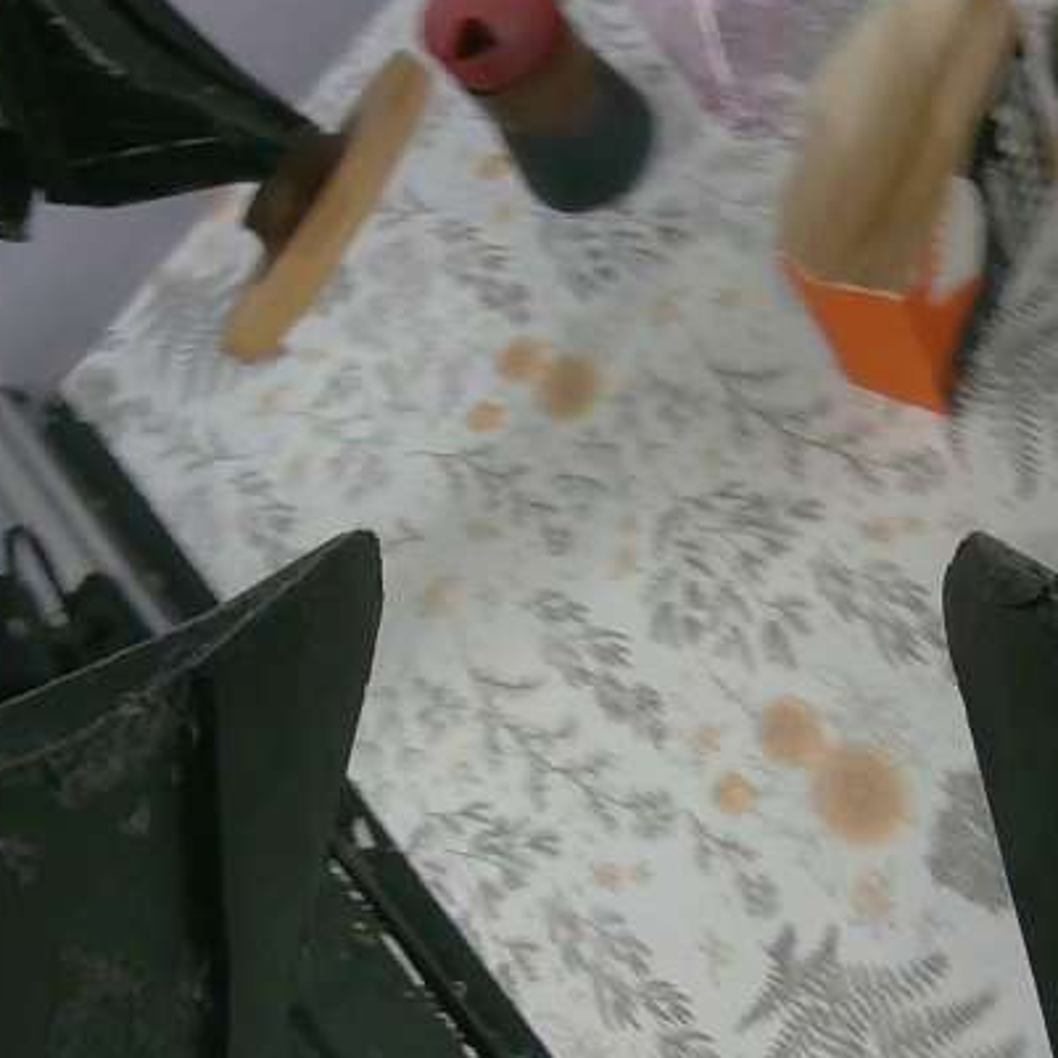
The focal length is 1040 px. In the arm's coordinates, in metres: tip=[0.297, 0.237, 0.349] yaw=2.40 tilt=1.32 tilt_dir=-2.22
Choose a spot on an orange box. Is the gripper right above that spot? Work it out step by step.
Orange box: at (922, 180)
Going straight down, the gripper lands at: (955, 777)
Offset right in the image ≈ 0.031 m, ignoring height (the point only appears left of the landing spot because of the viewpoint)
Offset up in the image ≈ 0.198 m
Image right, in the arm's axes = (cos(yaw), sin(yaw)) = (cos(2.40), sin(2.40)) = (-0.737, 0.675)
Image up, in the arm's axes = (-sin(yaw), cos(yaw)) = (-0.675, -0.737)
Move = offset right × image right + offset up × image up = 0.031 × (-0.737, 0.675) + 0.198 × (-0.675, -0.737) = (-0.156, -0.125) m
Target = tip + move = (0.297, 0.237) + (-0.156, -0.125) = (0.141, 0.112) m
Distance to move = √((-0.156)² + (-0.125)²) = 0.200 m
Lined up (within 0.02 m)? 0.200 ≥ 0.02, so no
